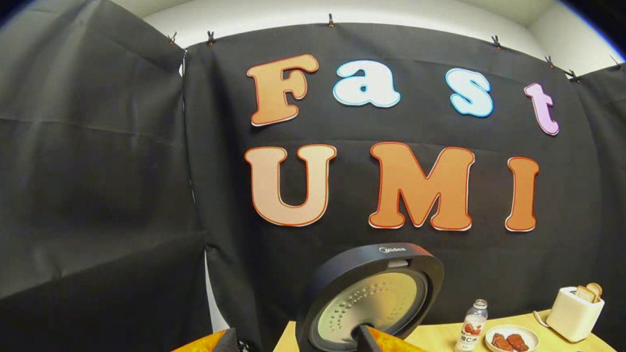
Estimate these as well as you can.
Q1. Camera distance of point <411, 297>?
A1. 35cm.

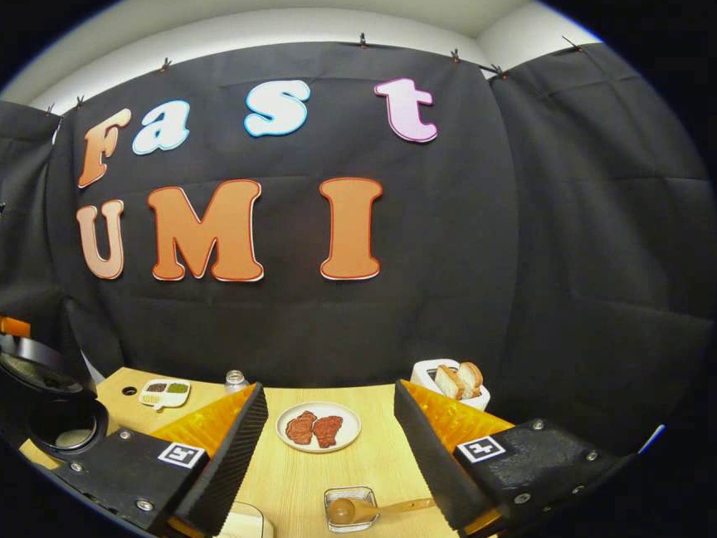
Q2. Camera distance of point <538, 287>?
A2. 70cm.

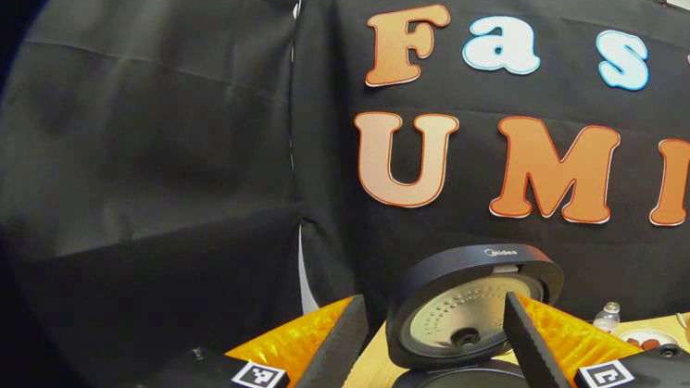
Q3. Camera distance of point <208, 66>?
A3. 64cm.

